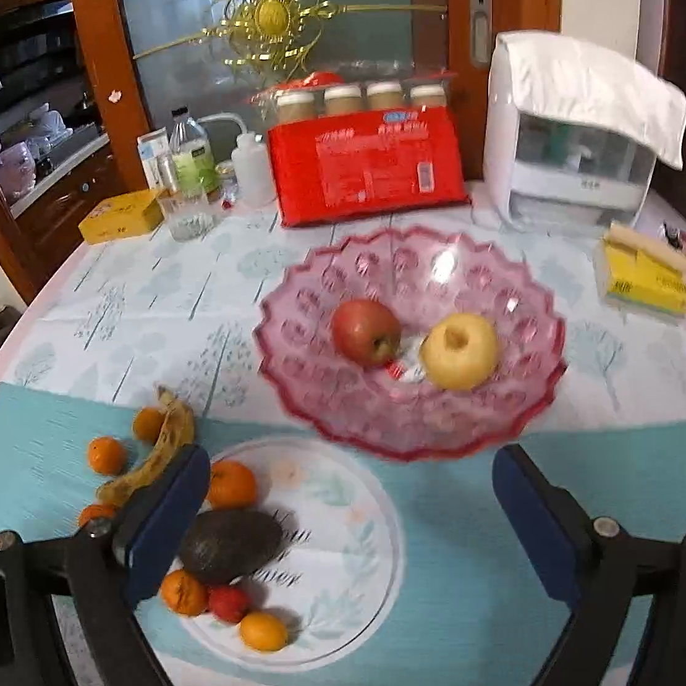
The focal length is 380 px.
If every pixel's y is replaced by the image height minus y, which side of the dark avocado does the red package land on, left or right?
right
When passing the red apple near column 366, row 332 over to the dark avocado, does the object travel rightward in the photo?
no
Would the red package need a longer hook than the red apple near column 366, row 332 to pull it in to the camera?
yes
If a ripple spread out evenly in all directions from the camera, which object would it pass second, the red apple near column 366, row 332 or the red package?
the red package
